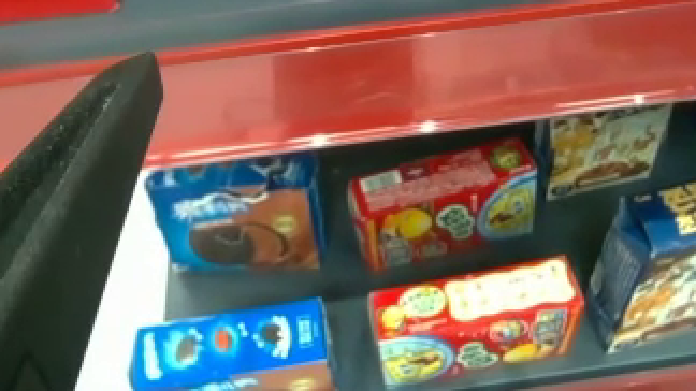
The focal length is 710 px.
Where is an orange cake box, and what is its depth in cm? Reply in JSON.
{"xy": [460, 323], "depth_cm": 44.0}
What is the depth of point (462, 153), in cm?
51.4
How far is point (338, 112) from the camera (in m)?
0.214
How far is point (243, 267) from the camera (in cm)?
54.1
